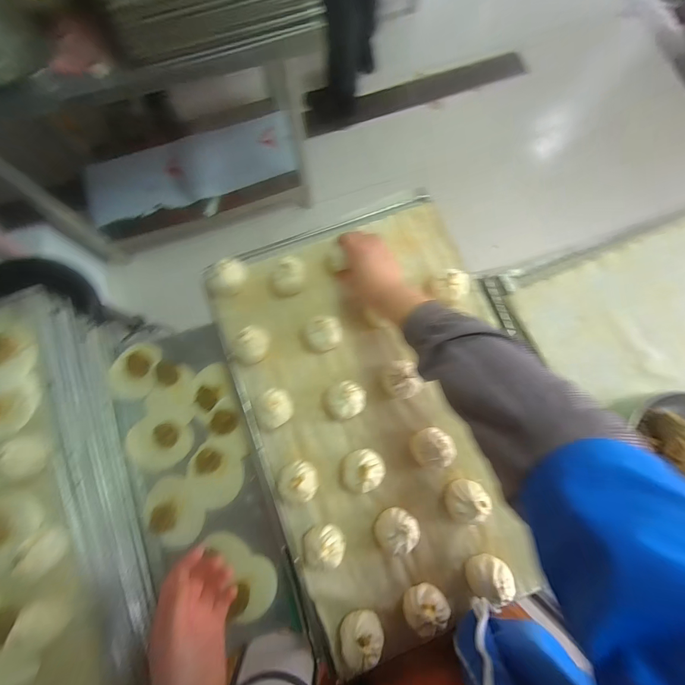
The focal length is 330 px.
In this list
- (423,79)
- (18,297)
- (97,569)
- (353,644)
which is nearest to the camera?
(353,644)

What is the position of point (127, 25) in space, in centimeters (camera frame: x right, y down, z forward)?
(-40.8, -60.2, 63.2)

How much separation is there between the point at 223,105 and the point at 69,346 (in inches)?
59.07

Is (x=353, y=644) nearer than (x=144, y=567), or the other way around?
(x=353, y=644)

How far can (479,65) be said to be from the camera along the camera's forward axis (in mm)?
1643

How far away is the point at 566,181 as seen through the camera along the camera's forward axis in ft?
6.725

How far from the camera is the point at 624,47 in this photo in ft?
5.384

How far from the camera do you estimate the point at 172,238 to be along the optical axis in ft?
4.525

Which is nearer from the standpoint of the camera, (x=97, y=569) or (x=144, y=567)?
(x=97, y=569)

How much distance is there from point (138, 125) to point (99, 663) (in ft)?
5.655

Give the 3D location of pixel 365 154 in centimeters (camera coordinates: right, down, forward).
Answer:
(11.7, -95.8, 170.0)

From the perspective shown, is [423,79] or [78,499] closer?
[78,499]

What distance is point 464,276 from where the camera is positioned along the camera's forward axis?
0.502 m

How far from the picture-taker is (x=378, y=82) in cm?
156.9

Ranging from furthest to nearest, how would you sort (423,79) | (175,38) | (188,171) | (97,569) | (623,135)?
(623,135) > (423,79) > (188,171) > (175,38) > (97,569)

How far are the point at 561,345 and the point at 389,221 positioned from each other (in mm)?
324

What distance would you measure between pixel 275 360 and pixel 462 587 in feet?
1.299

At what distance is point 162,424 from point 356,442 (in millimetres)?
320

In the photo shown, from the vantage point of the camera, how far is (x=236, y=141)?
53.42 inches

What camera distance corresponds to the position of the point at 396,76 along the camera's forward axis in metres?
1.597

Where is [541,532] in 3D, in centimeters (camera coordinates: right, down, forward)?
(13.0, 12.5, 21.8)

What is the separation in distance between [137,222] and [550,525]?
1.502 metres

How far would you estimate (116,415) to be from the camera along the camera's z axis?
54.4cm
